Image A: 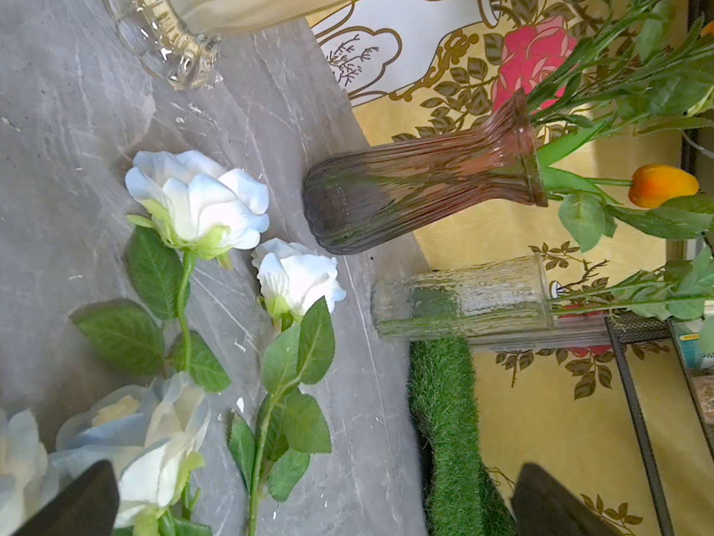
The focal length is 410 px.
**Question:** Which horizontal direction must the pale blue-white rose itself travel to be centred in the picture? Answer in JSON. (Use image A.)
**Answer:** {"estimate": "right"}

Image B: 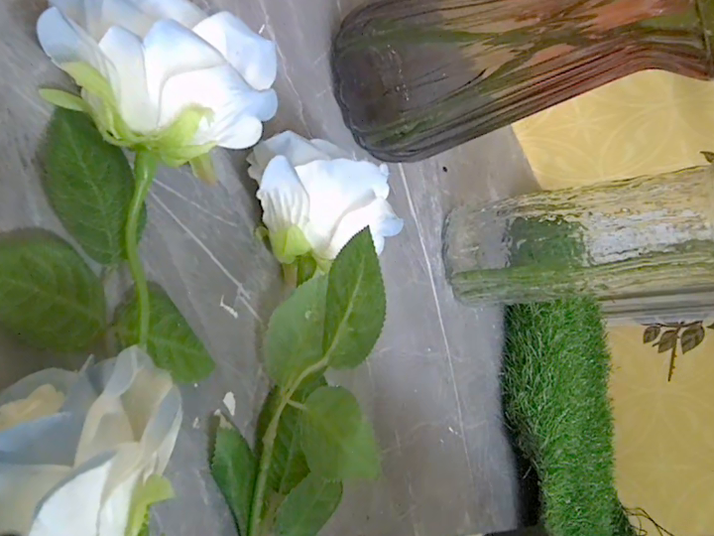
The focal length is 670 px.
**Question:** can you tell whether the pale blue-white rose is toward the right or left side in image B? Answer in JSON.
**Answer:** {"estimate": "left"}

